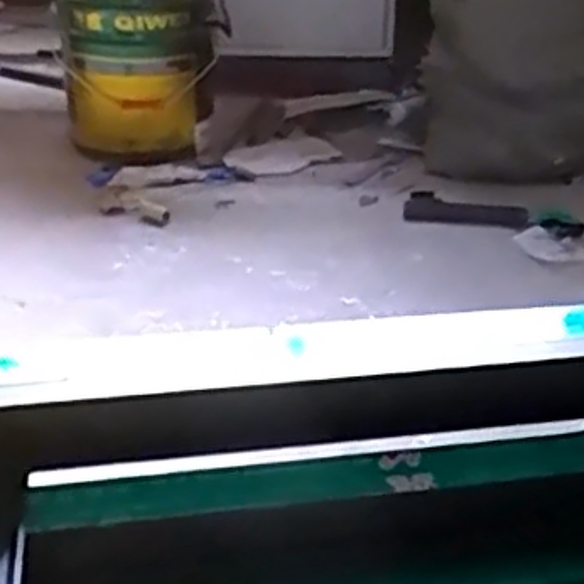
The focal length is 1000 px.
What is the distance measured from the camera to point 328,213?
167.9cm

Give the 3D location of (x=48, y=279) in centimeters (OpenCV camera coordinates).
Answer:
(-35.3, -1.9, 146.6)

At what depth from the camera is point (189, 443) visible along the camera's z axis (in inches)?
27.46

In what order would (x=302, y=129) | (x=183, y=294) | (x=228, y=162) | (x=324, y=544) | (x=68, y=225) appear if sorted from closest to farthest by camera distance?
(x=324, y=544) → (x=183, y=294) → (x=68, y=225) → (x=228, y=162) → (x=302, y=129)

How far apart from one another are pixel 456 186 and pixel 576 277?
29.9 cm

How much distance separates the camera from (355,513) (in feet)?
2.26

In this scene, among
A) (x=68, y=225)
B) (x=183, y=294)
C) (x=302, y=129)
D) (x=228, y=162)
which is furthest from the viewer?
(x=302, y=129)

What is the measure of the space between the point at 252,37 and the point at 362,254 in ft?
2.72

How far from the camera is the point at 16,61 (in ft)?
7.82

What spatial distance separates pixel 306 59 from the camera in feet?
7.08

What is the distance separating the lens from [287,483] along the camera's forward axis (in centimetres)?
69.9

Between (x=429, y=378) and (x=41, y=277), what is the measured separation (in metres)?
0.90

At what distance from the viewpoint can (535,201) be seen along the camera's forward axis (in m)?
1.74

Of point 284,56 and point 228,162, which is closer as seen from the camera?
point 228,162

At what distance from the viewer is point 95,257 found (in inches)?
60.77

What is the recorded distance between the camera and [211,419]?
0.69 meters

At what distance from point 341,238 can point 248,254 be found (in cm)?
15.7

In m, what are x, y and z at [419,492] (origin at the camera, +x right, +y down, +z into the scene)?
(0.087, 0.135, 0.689)

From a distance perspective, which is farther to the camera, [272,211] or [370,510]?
[272,211]

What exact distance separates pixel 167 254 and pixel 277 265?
181mm

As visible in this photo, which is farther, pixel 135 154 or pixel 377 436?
pixel 135 154

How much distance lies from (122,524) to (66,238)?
987 mm

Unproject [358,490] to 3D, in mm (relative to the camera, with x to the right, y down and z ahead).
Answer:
(46, 135, 695)
